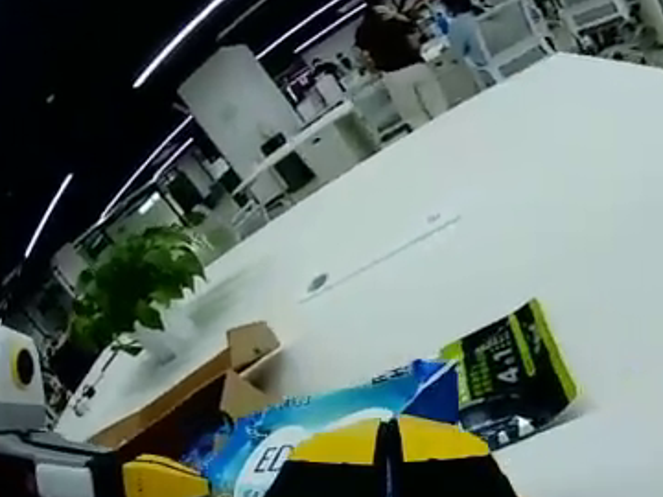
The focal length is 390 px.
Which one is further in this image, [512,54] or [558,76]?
[512,54]

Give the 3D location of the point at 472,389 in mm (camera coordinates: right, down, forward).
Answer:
(106, 109, 271)

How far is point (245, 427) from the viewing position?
0.720 feet

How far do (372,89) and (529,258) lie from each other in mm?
2801

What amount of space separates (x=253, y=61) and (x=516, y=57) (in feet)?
13.930

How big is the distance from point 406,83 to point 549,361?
2.673 metres

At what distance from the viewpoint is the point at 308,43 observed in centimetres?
546.5

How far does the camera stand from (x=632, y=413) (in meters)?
0.168

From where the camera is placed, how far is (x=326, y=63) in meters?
5.297

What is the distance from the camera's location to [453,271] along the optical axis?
41.6cm

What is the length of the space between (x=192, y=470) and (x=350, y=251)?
1.596 ft

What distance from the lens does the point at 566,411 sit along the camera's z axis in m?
0.205

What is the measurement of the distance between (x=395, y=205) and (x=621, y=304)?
476mm

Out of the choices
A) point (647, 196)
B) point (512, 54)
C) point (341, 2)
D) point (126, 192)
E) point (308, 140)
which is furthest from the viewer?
point (126, 192)

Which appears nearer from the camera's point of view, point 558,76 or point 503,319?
point 503,319

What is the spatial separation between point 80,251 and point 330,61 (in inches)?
199.02

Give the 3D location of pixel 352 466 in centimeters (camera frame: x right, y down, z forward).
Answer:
(0.3, 5.1, 8.0)

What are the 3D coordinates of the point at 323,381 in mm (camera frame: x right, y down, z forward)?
(-12, 148, 414)

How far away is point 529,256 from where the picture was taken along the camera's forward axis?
1.143ft

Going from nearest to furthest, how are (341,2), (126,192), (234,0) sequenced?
(234,0), (341,2), (126,192)

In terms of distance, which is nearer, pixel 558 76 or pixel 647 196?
pixel 647 196

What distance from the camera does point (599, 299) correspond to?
25.2cm

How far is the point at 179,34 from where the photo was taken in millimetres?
3634
